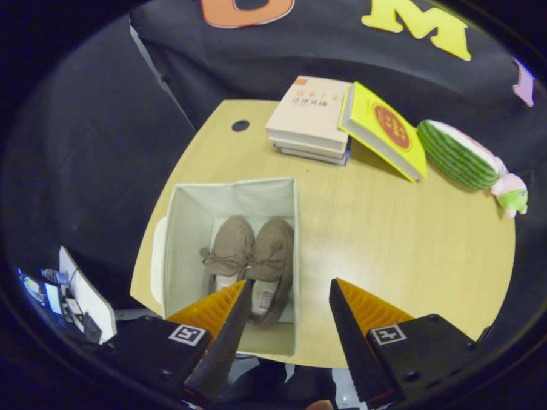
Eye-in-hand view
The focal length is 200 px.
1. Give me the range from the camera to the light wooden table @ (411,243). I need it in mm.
~352 mm.
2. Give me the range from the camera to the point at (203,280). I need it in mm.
~344 mm.
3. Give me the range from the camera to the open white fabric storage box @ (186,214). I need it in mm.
~309 mm.
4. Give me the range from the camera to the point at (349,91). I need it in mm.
~375 mm.
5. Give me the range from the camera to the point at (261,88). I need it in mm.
~605 mm.
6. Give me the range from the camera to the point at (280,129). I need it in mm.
~374 mm.
